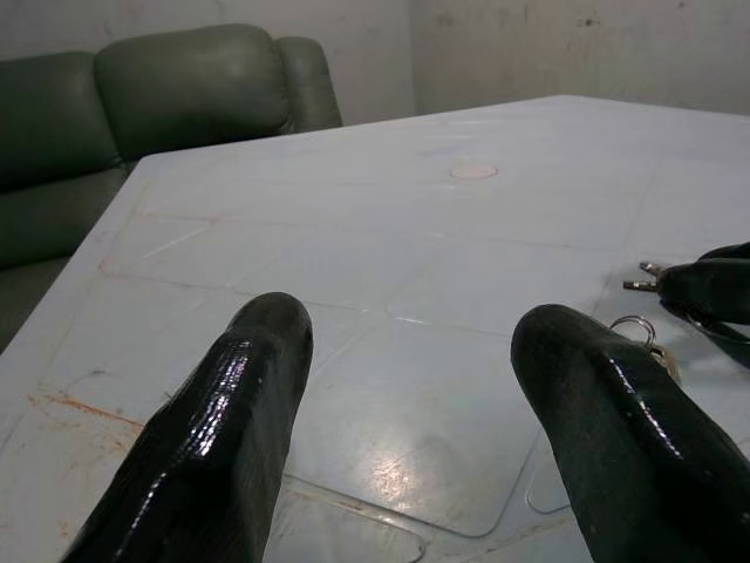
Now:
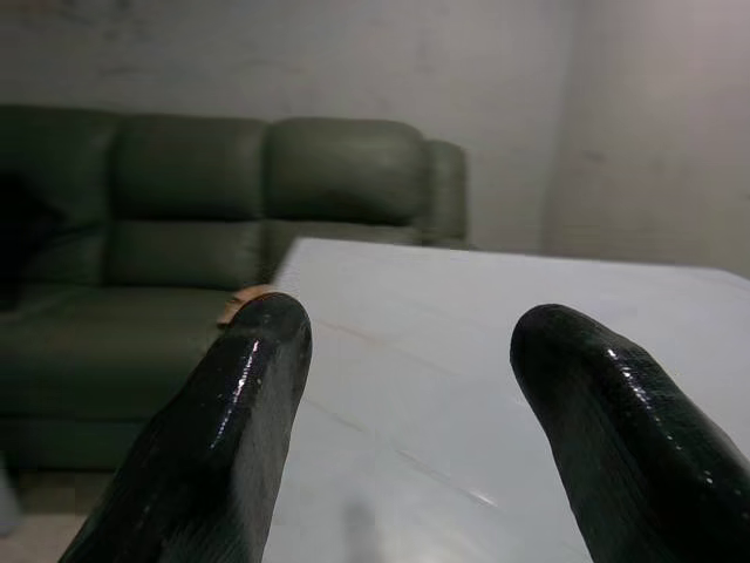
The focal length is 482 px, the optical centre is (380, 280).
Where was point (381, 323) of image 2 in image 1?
[232, 205]
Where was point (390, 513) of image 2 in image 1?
hidden
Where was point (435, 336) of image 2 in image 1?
[287, 202]
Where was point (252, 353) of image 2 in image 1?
on the gripper
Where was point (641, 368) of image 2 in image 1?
on the gripper
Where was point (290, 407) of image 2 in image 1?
on the gripper
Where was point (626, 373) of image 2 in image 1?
on the gripper
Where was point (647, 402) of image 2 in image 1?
on the gripper
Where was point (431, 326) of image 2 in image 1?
[284, 196]
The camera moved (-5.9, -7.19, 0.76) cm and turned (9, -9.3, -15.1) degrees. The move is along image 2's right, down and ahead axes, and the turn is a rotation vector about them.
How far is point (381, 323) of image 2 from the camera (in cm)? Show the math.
Match in image 1: (232, 205)
Lens distortion: small
Corrected for the turn = (232, 205) rotated by (-9, 9.3, 15.1) degrees = (329, 258)
Parallax in y = 258 - 323 = -65 px
Pixels from centre = 258 - 280 = -22 px
Depth = (focal length · move down - pixels from centre · move ahead) / parallax = (482 · (-7.19) - (-22) · 0.76) / (-65) = (-3465.58 - (-16.72)) / (-65) = -3448.86 / (-65) = 53.1 cm
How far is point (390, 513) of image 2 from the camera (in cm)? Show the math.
Match in image 1: hidden, so can't triangulate
Estimated depth ≈ 27.1 cm
